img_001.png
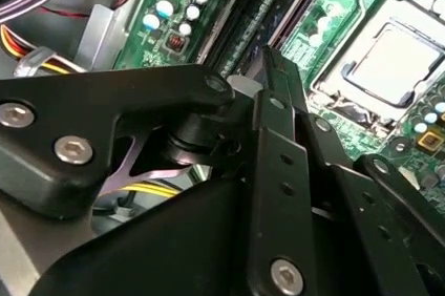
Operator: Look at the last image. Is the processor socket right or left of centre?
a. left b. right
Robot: b.
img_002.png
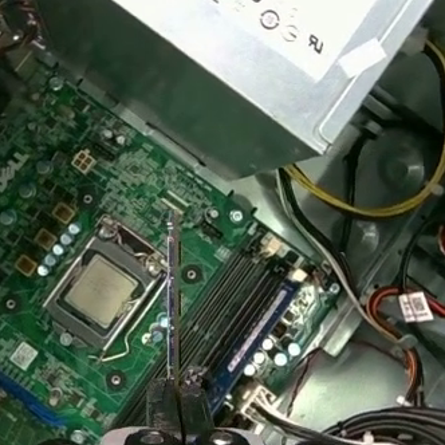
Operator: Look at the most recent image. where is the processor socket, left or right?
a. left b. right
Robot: a.
